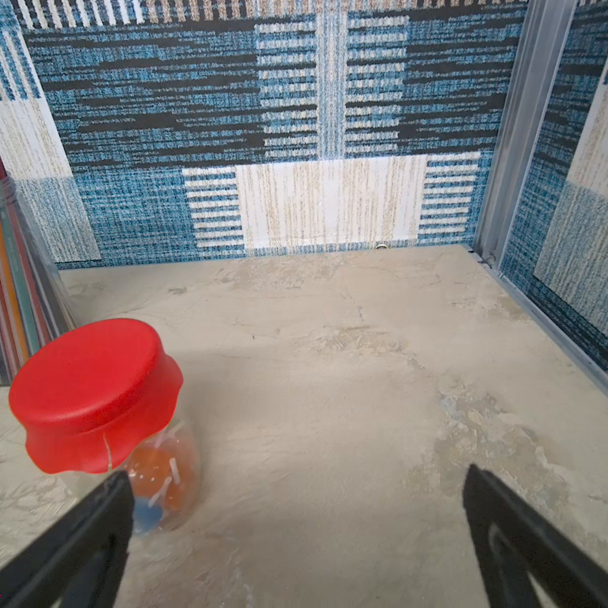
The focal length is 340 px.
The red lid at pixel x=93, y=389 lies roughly 11.0cm from the fingertips.
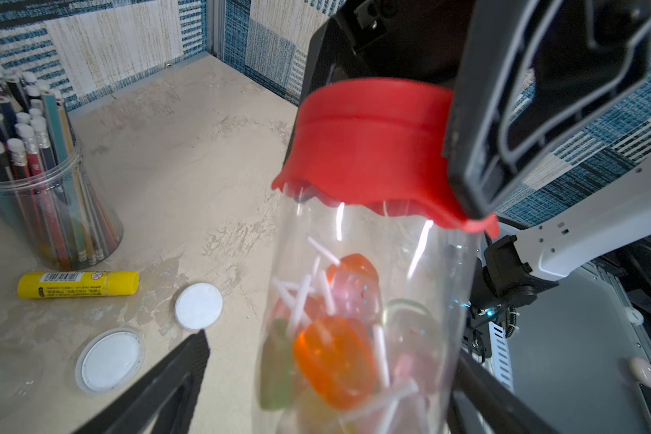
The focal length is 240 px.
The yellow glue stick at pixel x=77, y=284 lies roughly 30.5cm from the fingertips.
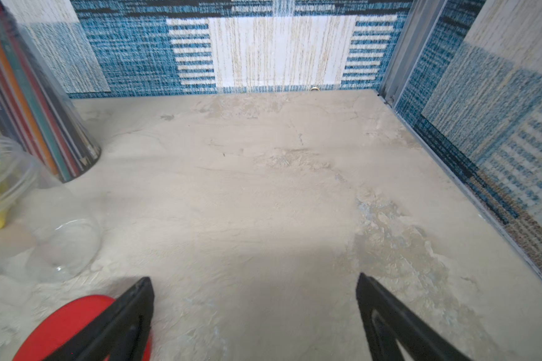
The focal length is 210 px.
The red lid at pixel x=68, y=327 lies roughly 14.0cm from the fingertips.
